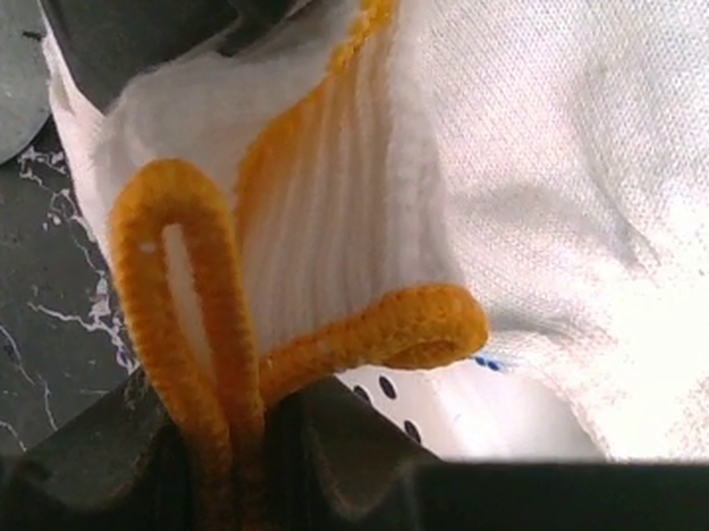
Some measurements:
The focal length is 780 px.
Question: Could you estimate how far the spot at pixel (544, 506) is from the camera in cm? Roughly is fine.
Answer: 3

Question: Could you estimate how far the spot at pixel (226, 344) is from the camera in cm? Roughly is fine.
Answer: 9

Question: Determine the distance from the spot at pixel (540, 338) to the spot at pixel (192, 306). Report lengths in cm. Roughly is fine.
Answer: 13

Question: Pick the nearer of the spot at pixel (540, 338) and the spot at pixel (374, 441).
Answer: spot at pixel (374, 441)

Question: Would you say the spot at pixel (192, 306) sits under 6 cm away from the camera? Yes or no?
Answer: no

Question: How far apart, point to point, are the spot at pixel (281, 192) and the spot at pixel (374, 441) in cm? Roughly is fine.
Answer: 4

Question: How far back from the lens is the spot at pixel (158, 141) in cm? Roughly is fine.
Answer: 10

